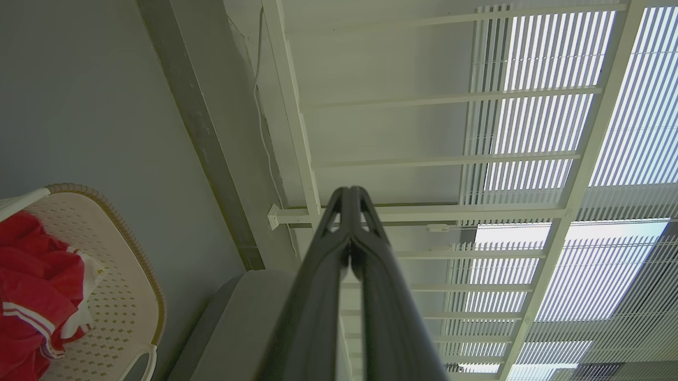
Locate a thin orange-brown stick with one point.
I can't tell, because I don't see any thin orange-brown stick.
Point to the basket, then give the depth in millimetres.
x=126, y=305, 429 millimeters
